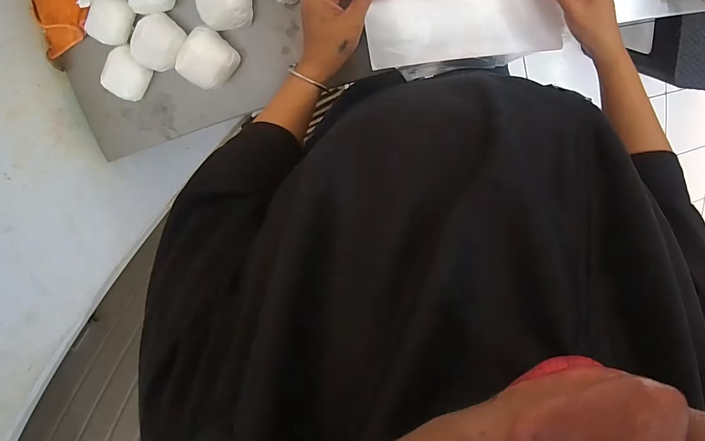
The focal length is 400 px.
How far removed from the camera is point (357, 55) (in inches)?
18.54

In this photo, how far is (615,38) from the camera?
33.0 centimetres

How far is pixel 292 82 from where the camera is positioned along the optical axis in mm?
415

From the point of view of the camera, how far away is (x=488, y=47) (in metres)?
0.450

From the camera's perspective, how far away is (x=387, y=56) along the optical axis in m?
0.471

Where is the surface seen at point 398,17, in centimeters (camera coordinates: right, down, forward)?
(5.4, -24.7, 44.6)

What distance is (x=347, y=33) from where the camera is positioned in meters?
0.396

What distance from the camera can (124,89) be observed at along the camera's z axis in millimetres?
518

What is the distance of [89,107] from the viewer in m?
0.579

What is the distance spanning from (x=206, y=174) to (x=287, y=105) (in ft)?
0.366

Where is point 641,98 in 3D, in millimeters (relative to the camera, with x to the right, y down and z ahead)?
(312, -122, 339)

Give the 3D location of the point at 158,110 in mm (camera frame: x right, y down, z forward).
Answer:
(-308, -162, 564)

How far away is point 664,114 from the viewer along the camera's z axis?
1.198 metres
